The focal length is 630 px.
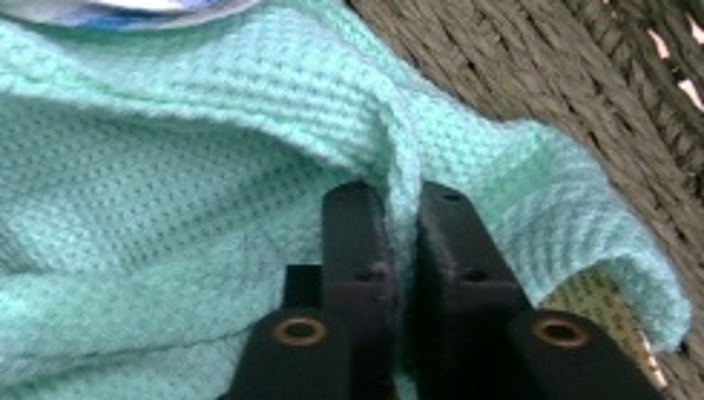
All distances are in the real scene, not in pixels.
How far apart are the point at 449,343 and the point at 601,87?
0.082 m

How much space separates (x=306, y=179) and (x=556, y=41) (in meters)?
0.067

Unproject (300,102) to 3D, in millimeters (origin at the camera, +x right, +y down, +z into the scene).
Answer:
(-8, -14, 90)

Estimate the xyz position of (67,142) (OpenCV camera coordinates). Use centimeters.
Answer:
(-4.1, -0.8, 9.0)

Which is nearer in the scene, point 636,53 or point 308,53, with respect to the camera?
point 308,53

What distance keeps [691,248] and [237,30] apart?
0.109 m

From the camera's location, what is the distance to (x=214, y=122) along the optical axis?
89 mm

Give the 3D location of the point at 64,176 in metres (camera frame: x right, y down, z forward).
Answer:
(-0.042, -0.003, 0.091)

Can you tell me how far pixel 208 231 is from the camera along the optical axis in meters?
0.097

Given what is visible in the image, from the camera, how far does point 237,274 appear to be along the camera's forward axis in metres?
0.096

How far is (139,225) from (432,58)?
0.225 feet

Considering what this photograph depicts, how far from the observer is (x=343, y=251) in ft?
0.276

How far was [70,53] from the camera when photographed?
0.081 metres

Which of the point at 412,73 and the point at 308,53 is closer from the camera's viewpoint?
the point at 308,53

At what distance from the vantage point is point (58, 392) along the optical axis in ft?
0.292

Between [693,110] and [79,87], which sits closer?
[79,87]

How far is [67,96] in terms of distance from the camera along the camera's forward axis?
81mm

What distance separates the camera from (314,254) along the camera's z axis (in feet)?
0.317

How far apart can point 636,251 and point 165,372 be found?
2.93 inches

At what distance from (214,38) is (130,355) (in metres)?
0.048

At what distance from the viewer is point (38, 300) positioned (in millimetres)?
87
